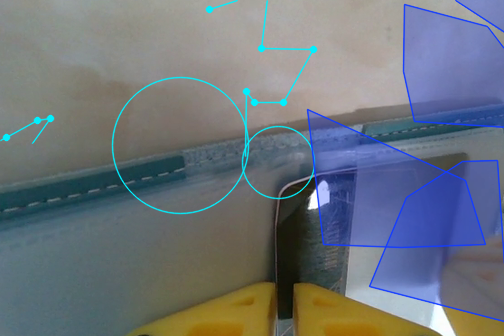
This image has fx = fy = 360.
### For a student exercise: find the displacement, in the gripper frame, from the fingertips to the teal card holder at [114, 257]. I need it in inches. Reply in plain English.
The TCP reaches the teal card holder at [114, 257] after a tool-frame translation of 1.4 in left, 1.0 in up and 0.5 in back.

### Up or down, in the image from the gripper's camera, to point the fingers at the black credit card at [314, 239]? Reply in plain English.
The gripper, to aim squarely at the black credit card at [314, 239], must move in the image up.

